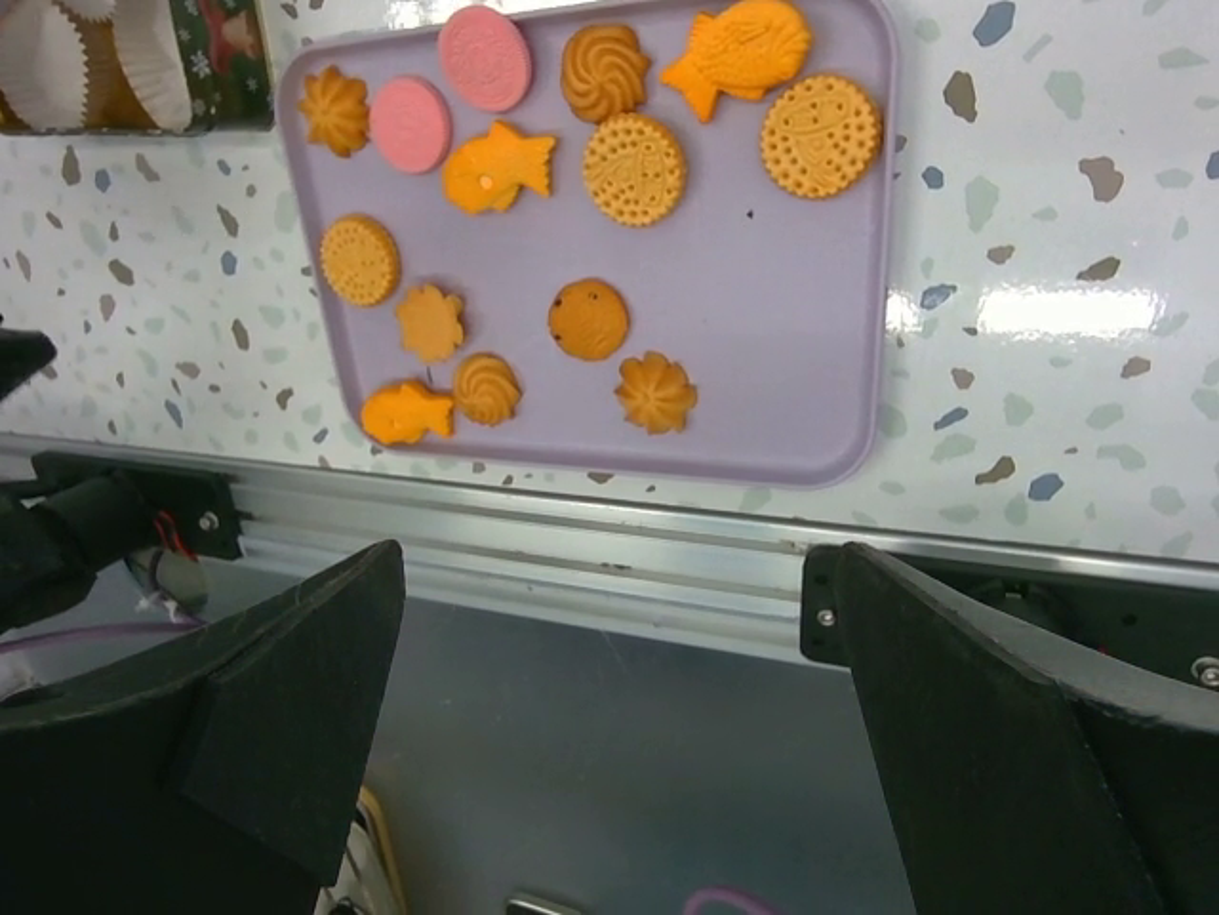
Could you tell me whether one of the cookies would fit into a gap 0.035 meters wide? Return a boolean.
false
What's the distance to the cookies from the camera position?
about 0.331 meters
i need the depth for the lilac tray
about 0.355 meters
